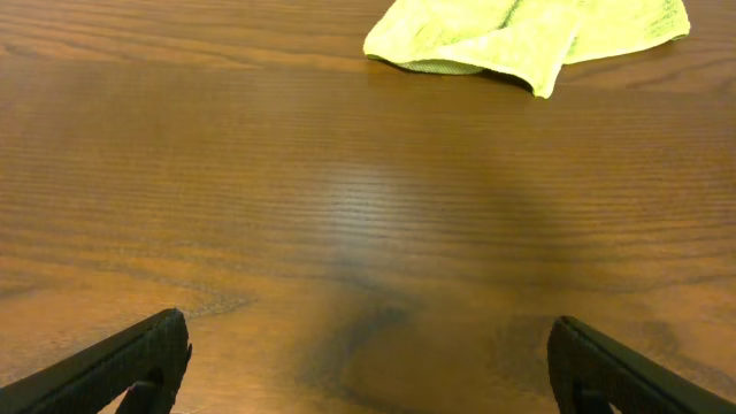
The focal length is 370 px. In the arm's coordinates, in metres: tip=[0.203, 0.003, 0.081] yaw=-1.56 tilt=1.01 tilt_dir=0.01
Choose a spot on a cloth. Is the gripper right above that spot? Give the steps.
Cloth: pixel (514, 38)
Spot straight below the gripper: (363, 390)
Gap right in the picture ≈ 0.105 m
Gap up in the picture ≈ 0.219 m
Picture right, in the arm's axes = (cos(yaw), sin(yaw)) = (cos(-1.56), sin(-1.56)) = (0.011, -1.000)
Picture up, in the arm's axes = (-sin(yaw), cos(yaw)) = (1.000, 0.011)
Move = gap right × picture right + gap up × picture up = 0.105 × (0.011, -1.000) + 0.219 × (1.000, 0.011) = (0.220, -0.103) m
New position = tip + move = (0.203, 0.003) + (0.220, -0.103) = (0.423, -0.100) m
Length of the move = √(0.220² + (-0.103)²) = 0.243 m
Lined up (within 0.02 m)? 0.243 ≥ 0.02, so no
